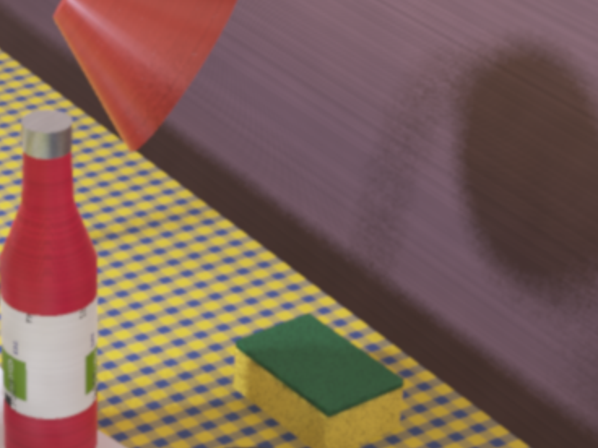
The estimated depth of the sponge at (317, 385) from the camera is 126 centimeters.
The extra depth of the spot at pixel (277, 254) over the spot at pixel (554, 174) is 34 centimeters.
Going straight from the sponge at (317, 385) to the spot at pixel (57, 129) covers 26 centimeters.
From the viewpoint of this photo, the spot at pixel (267, 150) is 175 centimeters away.
The distance from the camera to the spot at pixel (169, 8) is 124 centimeters.
The spot at pixel (402, 396) lies at roughly 127 centimeters from the camera.
The Euclidean distance from the spot at pixel (554, 174) to the spot at pixel (277, 254) measures 40 centimeters.
